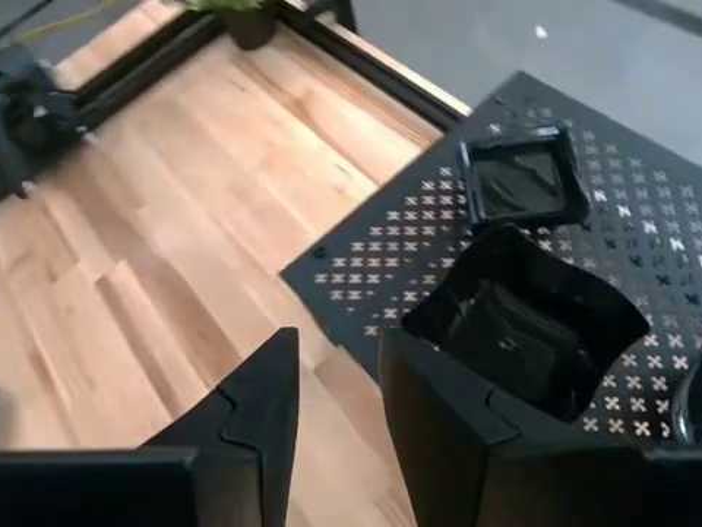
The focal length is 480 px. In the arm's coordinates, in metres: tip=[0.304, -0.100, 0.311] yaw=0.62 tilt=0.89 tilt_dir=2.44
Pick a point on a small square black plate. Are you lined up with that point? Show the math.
Small square black plate: at (527, 192)
Going straight down, the gripper lands at: (432, 468)
Gap right in the picture ≈ 0.081 m
Gap up in the picture ≈ 0.135 m
Picture right, in the arm's axes = (cos(yaw), sin(yaw)) = (cos(0.62), sin(0.62)) = (0.814, 0.581)
Picture up, in the arm's axes = (-sin(yaw), cos(yaw)) = (-0.581, 0.814)
Move = gap right · picture right + gap up · picture up = 0.081 · (0.814, 0.581) + 0.135 · (-0.581, 0.814) = (-0.013, 0.157) m
Target = tip + move = (0.304, -0.100) + (-0.013, 0.157) = (0.291, 0.057) m
Distance to move = √((-0.013)² + 0.157²) = 0.158 m
Lined up (within 0.02 m)? 0.158 ≥ 0.02, so no
